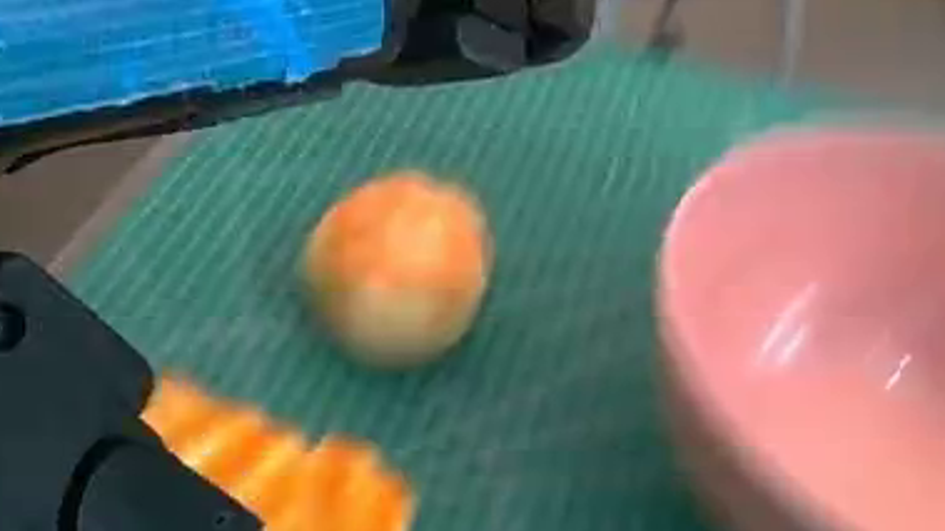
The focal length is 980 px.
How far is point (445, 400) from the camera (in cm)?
38.4
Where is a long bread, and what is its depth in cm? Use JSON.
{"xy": [290, 499], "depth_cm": 30.3}
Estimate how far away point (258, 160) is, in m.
0.474
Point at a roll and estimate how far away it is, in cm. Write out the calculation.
Position in the image: (397, 263)
Opposite edges: (315, 313), (487, 227)
Size in the image = √((487 - 315)² + (313 - 227)²) = 192 px
Physical size ≈ 7.7 cm
Distance from the camera = focal length · physical size / size in the image = 980 · 7.7 / 192 = 39.3 cm
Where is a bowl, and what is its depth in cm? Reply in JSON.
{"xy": [926, 387], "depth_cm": 38.6}
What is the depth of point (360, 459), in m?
0.318
